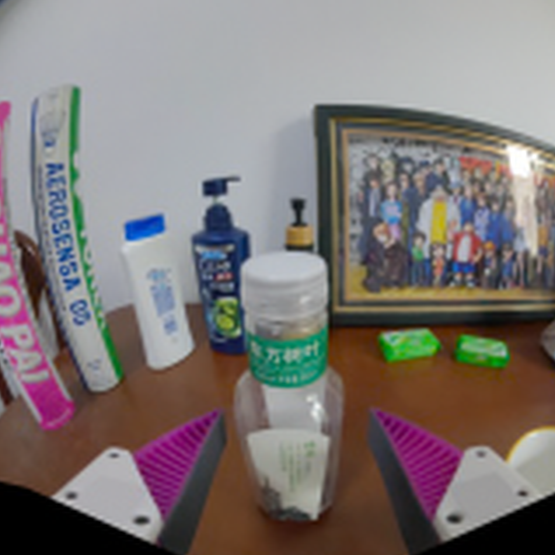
is the camera less than 17 cm away from the brown table at pixel x=151, y=406
Return JSON. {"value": false}
Give the depth of the spot at x=211, y=263 relative to the camera. Measure in cm. Return JSON. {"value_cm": 37}
What's the depth of the white bottle at pixel x=158, y=287 in this frame (cm)? Return JSON. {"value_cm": 36}
Range to the blue pump bottle at pixel x=221, y=267 (cm)? Return JSON. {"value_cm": 37}
Would the spot at x=399, y=99 be farther from the viewpoint than the spot at x=172, y=389? Return JSON. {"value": true}
Say how far the brown table at pixel x=151, y=406 is from the blue pump bottle at pixel x=221, y=267. Measure in cm. Return JSON. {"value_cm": 19}
Distance of the spot at x=270, y=113 from the lens (cm)? Return JSON. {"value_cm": 46}
